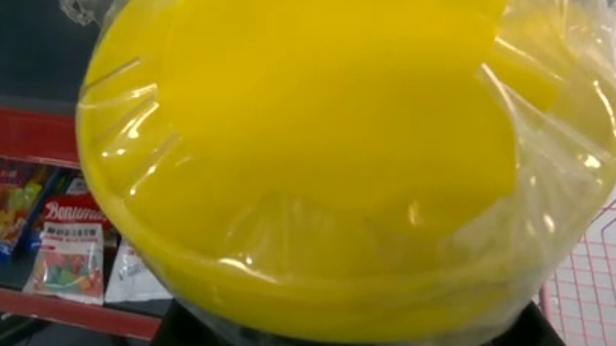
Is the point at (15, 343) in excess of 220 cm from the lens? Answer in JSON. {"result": false}
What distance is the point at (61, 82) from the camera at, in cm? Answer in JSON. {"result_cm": 37.5}
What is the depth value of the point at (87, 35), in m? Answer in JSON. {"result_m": 0.413}
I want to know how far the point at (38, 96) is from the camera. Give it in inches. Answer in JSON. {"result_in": 14.4}
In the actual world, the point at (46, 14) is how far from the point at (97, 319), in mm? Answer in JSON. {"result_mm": 466}
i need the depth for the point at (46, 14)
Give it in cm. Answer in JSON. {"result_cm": 43.6}
